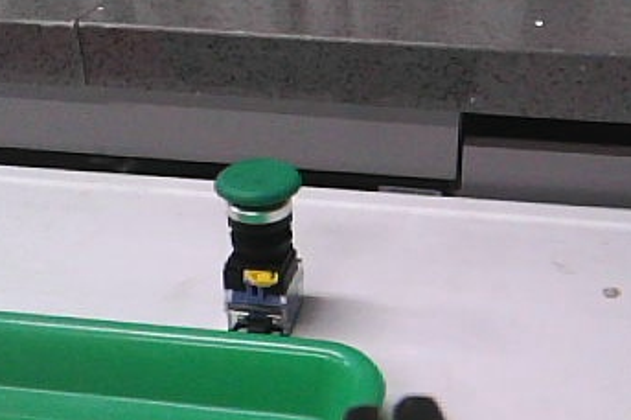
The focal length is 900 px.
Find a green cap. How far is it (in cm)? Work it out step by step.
Location: (254, 181)
Edge pixels: (216, 184), (300, 184)
Apparent size = 300 - 216 = 84 px
True size ≈ 3.7 cm
Distance from the camera = focal length · true size / apparent size = 900 · 3.7 / 84 = 39.6 cm
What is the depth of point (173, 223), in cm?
51.9
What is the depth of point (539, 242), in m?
0.506
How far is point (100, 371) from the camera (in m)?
0.385
